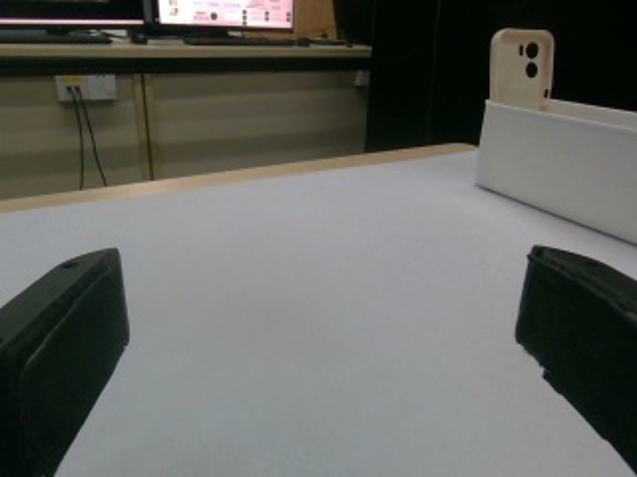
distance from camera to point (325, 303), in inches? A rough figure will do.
11 inches, roughly.
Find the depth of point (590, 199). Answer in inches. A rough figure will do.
It's about 16 inches away.
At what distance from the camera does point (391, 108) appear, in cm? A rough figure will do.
Maybe 151 centimetres.
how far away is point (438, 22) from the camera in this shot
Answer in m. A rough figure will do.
Roughly 1.45 metres.
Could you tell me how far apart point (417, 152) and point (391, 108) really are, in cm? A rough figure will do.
Around 87 centimetres.
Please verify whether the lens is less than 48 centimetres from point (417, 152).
no
